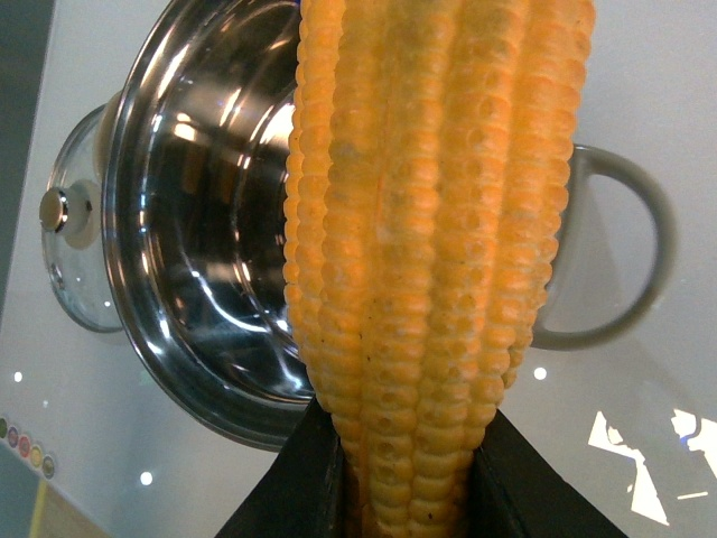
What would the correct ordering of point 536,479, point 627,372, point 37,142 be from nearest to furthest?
point 536,479 → point 627,372 → point 37,142

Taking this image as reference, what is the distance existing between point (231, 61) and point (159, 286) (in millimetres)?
141

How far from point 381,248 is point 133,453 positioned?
0.483 m

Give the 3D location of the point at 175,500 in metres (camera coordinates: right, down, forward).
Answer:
(-0.174, 0.214, 0.419)

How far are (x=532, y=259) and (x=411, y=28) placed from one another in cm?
3.8

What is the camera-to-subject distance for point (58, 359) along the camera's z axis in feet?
1.688

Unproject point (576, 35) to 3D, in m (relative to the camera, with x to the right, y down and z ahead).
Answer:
(0.032, -0.035, 0.065)

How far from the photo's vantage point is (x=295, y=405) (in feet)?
0.687

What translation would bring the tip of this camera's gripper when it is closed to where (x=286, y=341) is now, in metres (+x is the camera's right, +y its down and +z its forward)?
(-0.056, 0.022, 0.198)

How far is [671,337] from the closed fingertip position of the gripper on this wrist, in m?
0.214

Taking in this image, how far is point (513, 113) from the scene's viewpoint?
0.212 ft

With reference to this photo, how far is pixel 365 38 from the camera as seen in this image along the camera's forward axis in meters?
0.067

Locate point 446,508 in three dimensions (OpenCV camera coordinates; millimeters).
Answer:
(14, 38, 72)

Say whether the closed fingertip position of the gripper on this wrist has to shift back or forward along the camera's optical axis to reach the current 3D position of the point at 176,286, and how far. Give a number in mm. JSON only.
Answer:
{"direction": "forward", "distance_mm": 172}

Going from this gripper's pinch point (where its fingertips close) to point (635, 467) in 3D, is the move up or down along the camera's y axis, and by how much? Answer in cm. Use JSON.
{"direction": "down", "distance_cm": 8.5}

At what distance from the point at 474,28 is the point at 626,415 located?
25.5 cm

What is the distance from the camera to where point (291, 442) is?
0.069m

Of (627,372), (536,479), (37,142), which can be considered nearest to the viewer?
(536,479)

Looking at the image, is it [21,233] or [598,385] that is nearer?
[598,385]

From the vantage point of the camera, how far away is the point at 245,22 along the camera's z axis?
0.819ft

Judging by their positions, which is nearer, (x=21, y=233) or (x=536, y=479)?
(x=536, y=479)

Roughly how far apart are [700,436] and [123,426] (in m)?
0.484

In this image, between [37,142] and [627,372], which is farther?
[37,142]

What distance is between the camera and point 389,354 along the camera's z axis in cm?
6.8

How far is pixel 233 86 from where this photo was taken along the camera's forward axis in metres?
0.279

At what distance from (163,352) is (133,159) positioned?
0.113m

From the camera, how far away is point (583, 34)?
66 millimetres
